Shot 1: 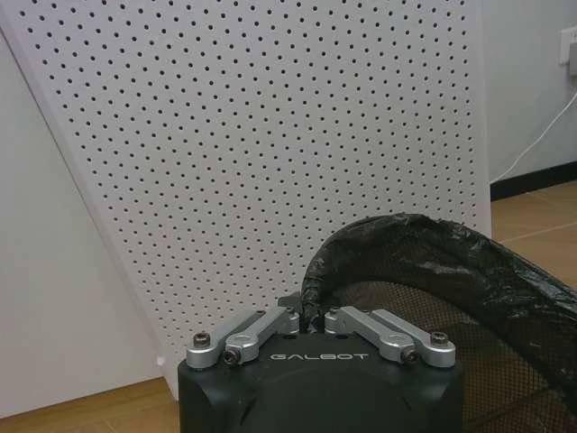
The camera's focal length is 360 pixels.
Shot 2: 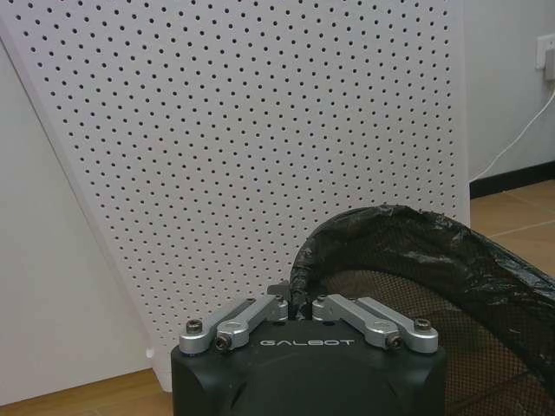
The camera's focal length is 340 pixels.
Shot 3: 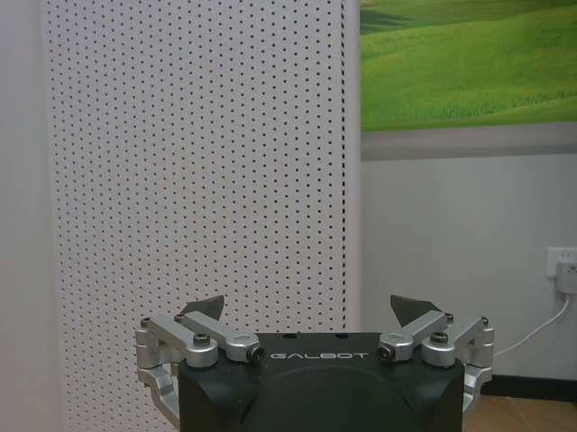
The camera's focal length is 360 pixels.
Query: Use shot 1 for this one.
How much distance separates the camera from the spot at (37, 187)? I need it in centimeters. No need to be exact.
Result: Approximately 47 centimeters.
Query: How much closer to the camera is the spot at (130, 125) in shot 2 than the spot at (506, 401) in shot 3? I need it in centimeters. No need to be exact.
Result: 58 centimeters.
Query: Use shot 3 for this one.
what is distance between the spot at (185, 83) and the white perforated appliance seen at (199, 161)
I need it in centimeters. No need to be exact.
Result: Approximately 13 centimeters.
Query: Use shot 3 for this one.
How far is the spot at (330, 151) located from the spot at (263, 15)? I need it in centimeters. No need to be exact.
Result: Approximately 23 centimeters.
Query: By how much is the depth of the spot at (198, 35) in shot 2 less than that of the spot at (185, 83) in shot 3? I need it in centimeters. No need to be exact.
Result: 18 centimeters.
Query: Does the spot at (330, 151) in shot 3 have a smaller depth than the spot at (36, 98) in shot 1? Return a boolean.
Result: False
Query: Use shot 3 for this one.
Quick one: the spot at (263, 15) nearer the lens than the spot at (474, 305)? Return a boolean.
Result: True
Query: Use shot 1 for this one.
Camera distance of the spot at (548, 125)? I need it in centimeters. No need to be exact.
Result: Approximately 101 centimeters.
